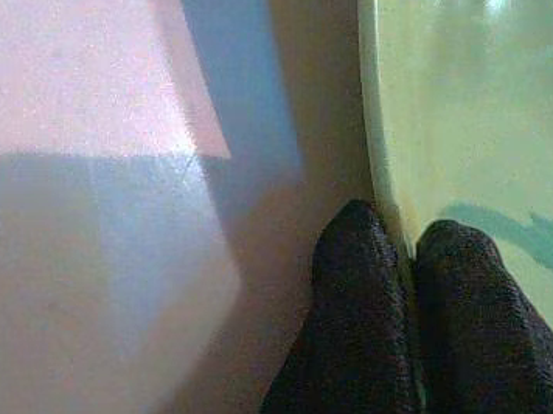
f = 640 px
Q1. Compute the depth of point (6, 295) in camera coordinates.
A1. 6.9 cm

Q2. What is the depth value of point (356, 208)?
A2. 9.0 cm

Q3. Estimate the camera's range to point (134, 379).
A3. 7.4 cm

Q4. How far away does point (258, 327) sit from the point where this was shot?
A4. 8.8 cm

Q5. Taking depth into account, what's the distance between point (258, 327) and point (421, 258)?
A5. 2.4 cm

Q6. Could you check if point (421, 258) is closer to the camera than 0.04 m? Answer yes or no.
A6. no

